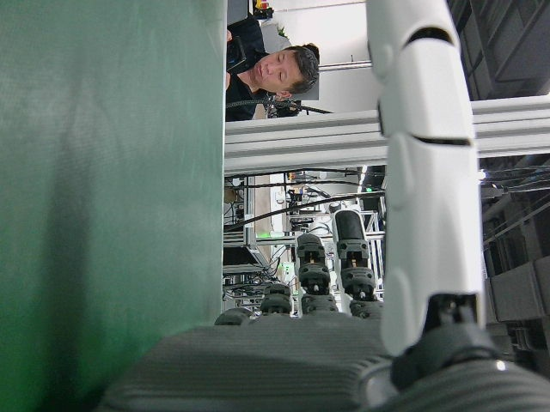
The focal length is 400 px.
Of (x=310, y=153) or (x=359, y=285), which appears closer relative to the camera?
(x=359, y=285)

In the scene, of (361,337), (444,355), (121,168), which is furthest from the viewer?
(121,168)

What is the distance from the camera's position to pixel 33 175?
90mm

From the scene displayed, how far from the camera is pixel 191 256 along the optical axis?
24.1 centimetres

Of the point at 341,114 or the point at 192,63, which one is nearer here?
the point at 192,63

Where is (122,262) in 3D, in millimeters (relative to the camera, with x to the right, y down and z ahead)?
(-53, 18, 137)

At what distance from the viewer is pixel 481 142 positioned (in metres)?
0.462

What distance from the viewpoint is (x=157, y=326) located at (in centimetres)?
17.2

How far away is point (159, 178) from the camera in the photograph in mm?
185

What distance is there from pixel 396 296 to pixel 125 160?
0.109 metres

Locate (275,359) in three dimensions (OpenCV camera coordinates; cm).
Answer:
(0.0, 3.2, 8.4)

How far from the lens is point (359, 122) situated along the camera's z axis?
48.0cm

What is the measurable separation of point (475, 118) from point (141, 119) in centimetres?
42.4

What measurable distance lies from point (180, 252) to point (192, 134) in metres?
0.079

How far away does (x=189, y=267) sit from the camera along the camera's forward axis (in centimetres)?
23.6

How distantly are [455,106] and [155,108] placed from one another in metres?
0.144

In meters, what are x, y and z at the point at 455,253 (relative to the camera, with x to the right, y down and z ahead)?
(0.029, 0.007, 0.064)

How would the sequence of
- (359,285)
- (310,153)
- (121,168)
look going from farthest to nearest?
(310,153)
(359,285)
(121,168)

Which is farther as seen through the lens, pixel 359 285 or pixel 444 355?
pixel 359 285

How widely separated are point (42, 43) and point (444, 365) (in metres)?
0.109

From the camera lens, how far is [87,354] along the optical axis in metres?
0.111

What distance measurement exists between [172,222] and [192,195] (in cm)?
4.4

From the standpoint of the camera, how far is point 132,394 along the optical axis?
0.078 meters
